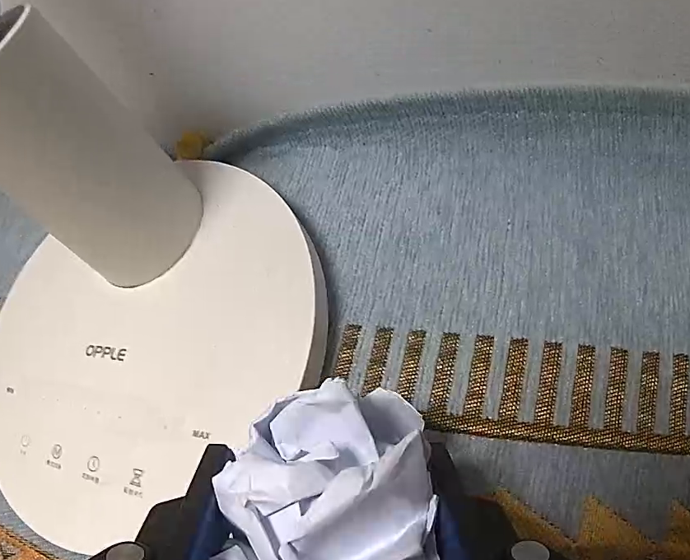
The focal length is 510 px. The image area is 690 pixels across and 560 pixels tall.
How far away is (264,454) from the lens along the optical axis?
0.094m

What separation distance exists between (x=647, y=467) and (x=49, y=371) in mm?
207

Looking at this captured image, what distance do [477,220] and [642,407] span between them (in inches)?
3.24

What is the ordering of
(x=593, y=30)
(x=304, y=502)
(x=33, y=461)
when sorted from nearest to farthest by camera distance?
(x=304, y=502) < (x=593, y=30) < (x=33, y=461)

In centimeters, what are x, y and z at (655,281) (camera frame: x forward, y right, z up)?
(14.1, 10.0, 0.2)

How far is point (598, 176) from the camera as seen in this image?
162 millimetres

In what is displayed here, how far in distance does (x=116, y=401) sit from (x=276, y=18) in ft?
0.462

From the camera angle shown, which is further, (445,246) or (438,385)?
(445,246)

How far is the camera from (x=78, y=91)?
0.401 feet

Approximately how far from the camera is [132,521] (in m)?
0.131

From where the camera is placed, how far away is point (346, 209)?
0.186m

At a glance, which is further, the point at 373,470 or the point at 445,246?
the point at 445,246

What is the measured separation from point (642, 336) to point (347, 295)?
0.097 metres

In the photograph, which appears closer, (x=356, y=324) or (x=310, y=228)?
(x=356, y=324)

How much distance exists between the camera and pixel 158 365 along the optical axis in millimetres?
156

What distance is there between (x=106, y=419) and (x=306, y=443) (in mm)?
92

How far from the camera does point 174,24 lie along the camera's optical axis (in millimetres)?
162

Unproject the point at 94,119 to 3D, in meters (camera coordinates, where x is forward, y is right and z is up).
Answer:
(0.129, -0.072, 0.048)

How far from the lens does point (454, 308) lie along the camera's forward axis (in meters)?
0.156

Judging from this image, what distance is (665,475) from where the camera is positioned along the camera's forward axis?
0.372 feet

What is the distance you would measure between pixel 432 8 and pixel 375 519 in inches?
5.60

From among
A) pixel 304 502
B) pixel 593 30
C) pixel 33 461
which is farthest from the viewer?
pixel 33 461

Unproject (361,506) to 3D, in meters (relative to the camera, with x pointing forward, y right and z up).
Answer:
(0.081, 0.003, -0.039)
